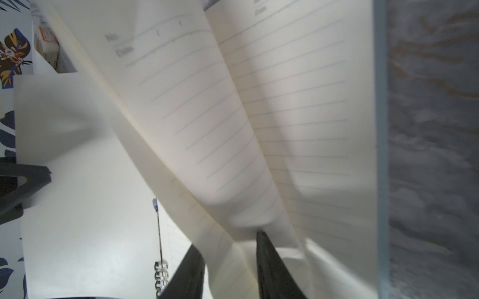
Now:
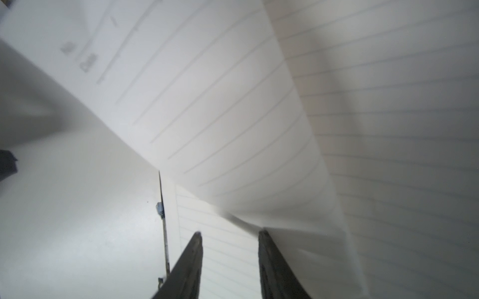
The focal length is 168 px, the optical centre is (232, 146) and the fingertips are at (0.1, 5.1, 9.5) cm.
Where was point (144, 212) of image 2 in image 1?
[143, 208]
